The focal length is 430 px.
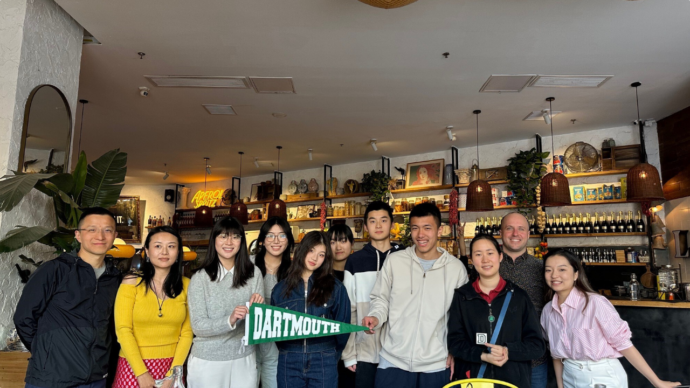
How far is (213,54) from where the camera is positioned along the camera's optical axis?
4.41 m

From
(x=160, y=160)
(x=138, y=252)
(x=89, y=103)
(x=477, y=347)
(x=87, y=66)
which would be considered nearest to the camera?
(x=477, y=347)

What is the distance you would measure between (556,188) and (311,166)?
524 cm

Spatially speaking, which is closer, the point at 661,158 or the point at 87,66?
the point at 87,66

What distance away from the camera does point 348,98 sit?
18.2ft

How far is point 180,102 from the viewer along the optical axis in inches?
224

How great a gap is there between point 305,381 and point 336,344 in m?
0.28

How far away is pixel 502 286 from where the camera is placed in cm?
256

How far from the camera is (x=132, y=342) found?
8.00 feet

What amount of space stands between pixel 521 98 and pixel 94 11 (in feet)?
15.6

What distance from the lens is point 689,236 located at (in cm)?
576

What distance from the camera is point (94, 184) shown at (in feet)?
11.4

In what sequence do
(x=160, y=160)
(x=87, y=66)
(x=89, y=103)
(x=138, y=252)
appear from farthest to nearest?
(x=160, y=160)
(x=89, y=103)
(x=87, y=66)
(x=138, y=252)

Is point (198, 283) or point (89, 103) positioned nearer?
point (198, 283)

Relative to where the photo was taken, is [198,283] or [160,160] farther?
[160,160]

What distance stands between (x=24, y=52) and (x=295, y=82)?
2579mm

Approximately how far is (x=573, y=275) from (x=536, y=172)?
4615mm

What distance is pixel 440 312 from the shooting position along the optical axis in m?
2.65

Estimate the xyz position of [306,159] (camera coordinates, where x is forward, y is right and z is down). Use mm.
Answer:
(8938, -784, -706)

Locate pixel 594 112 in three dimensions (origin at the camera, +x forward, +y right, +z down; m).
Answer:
(6.09, 3.51, -1.14)

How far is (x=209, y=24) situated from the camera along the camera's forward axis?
12.6ft

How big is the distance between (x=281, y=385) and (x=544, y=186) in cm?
480

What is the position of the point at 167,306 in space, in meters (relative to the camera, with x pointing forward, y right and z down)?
(2.58, -1.06, 0.67)
